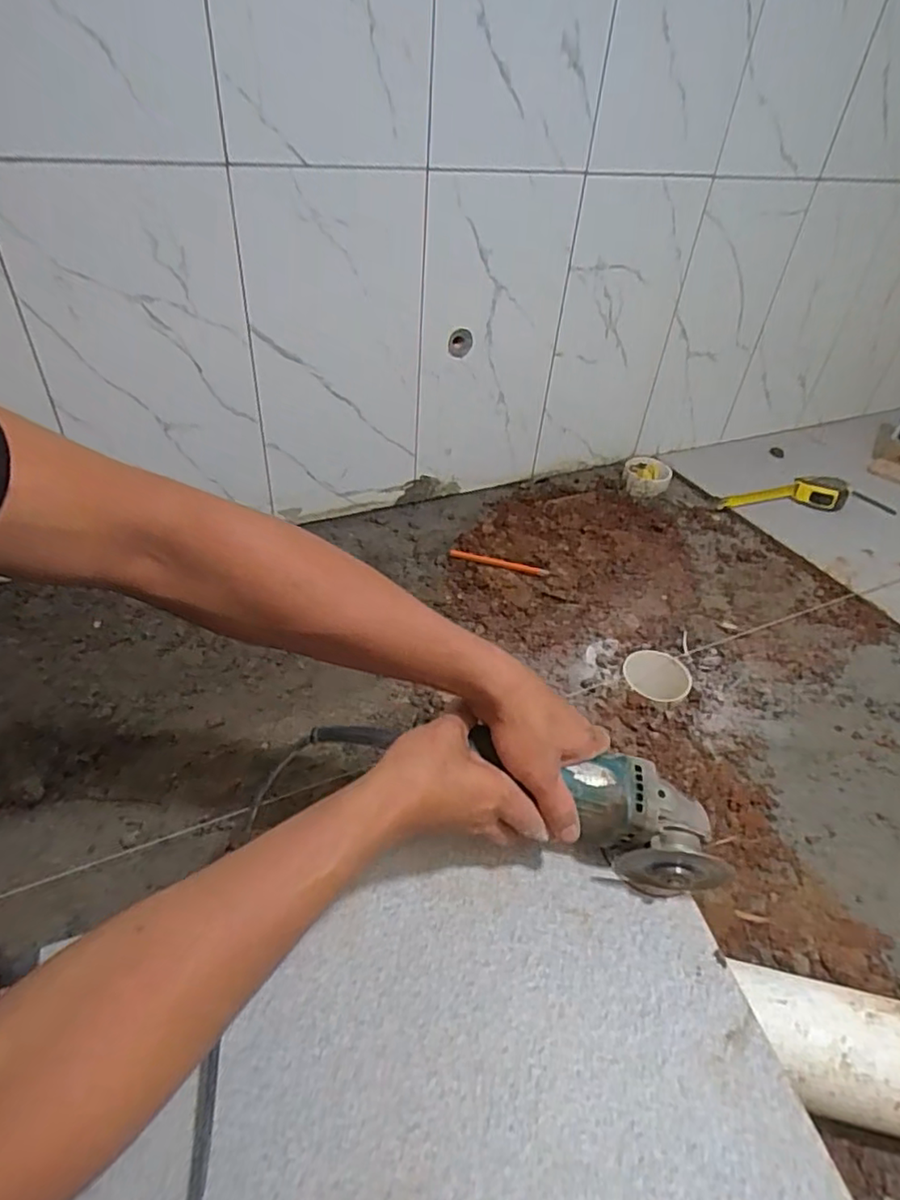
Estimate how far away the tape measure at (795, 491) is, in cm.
122.5
